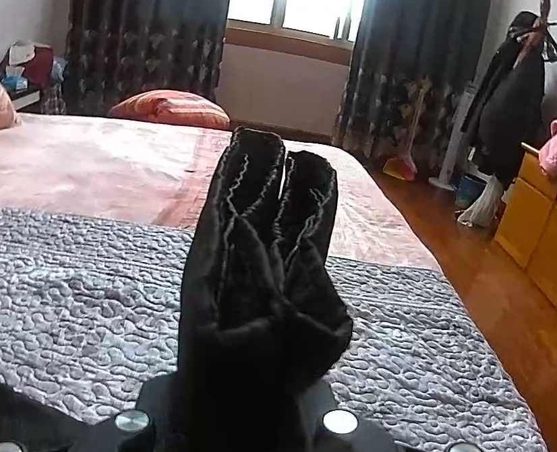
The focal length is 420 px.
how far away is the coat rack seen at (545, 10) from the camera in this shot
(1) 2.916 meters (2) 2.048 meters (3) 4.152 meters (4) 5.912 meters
2
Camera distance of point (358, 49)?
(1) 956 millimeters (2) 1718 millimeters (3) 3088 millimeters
3
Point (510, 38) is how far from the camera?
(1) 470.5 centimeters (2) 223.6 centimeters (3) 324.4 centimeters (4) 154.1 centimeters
2
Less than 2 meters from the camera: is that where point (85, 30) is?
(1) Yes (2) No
2
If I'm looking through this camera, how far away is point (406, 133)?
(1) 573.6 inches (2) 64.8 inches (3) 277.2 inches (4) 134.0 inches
4
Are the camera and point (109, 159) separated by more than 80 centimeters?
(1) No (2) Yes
2
